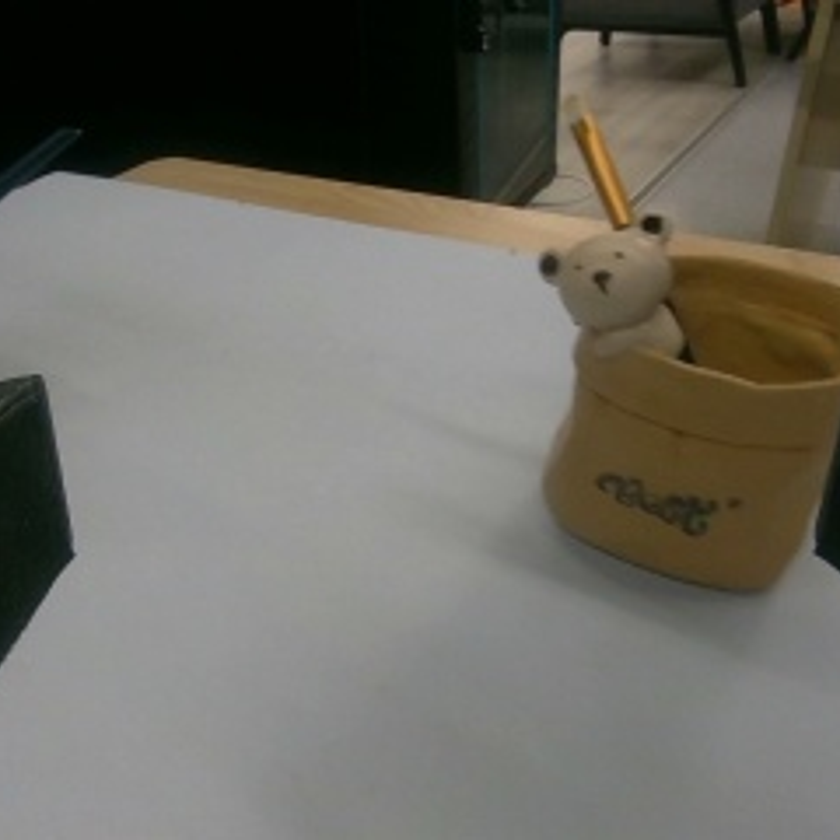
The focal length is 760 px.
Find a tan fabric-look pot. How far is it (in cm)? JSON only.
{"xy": [705, 463], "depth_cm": 19.9}
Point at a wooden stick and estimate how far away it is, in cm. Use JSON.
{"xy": [600, 162], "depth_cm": 22.8}
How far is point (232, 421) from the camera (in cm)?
31.9
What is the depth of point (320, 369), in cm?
34.4
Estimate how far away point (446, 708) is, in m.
0.206
